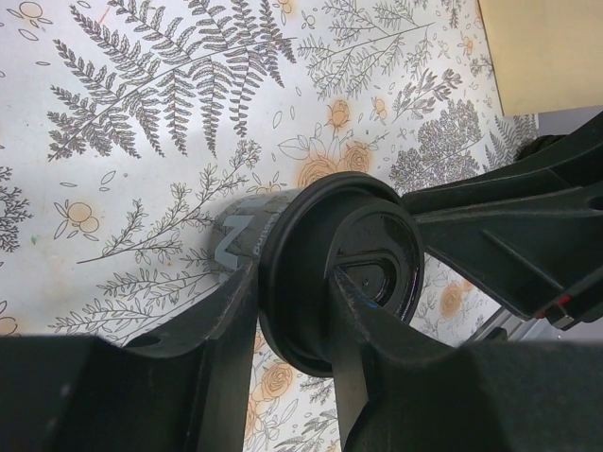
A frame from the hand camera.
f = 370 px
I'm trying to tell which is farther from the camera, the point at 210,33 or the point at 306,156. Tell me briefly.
The point at 306,156 is the more distant one.
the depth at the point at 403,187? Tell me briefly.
It's 32.8 cm away.
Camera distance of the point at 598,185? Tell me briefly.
Estimated at 16.5 cm.
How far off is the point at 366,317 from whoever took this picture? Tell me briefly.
9.1 cm.
